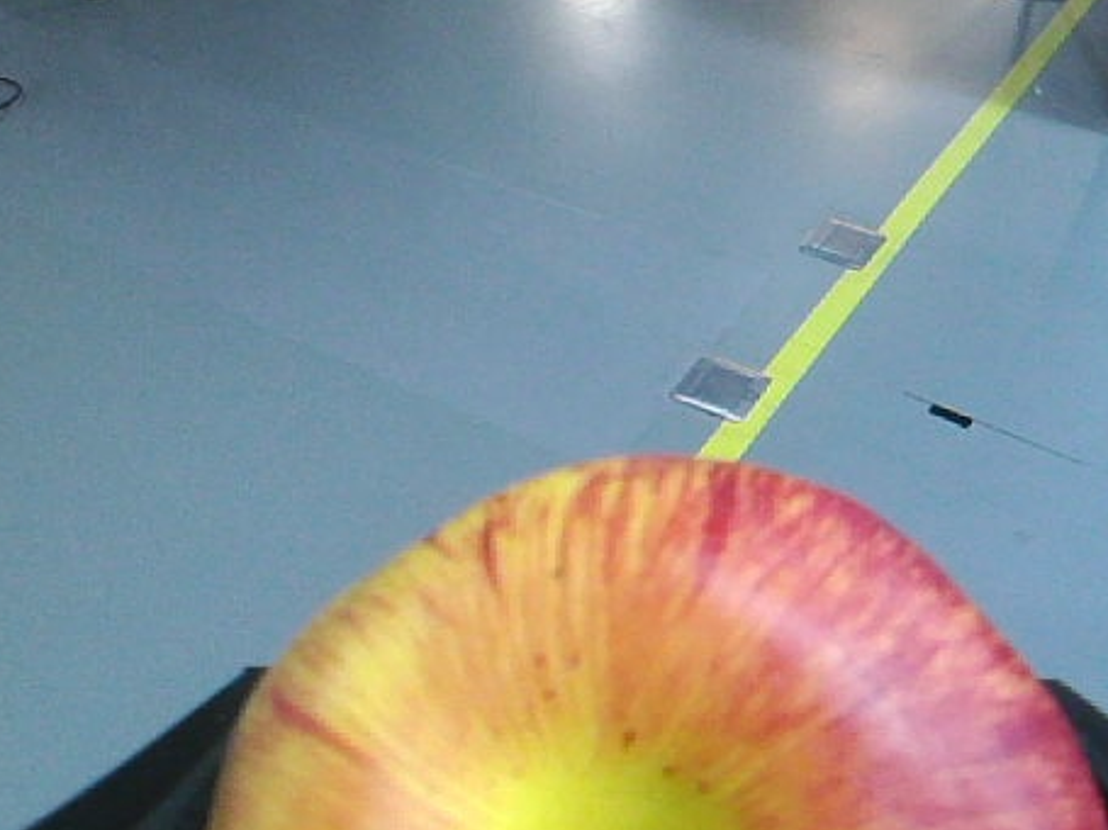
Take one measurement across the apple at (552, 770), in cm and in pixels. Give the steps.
Real size ≈ 6.6 cm
Edge pixels: (220, 770), (1087, 770)
Size in pixels = 1087 - 220 = 867 px
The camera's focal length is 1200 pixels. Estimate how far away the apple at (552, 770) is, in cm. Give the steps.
Distance = focal length · real size / size in pixels = 1200 · 6.6 / 867 = 9.1 cm
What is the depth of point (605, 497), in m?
0.099
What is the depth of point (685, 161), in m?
2.270
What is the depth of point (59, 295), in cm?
194.0
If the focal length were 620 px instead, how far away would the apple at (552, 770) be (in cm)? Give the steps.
Distance = focal length · real size / size in pixels = 620 · 6.6 / 867 = 4.7 cm
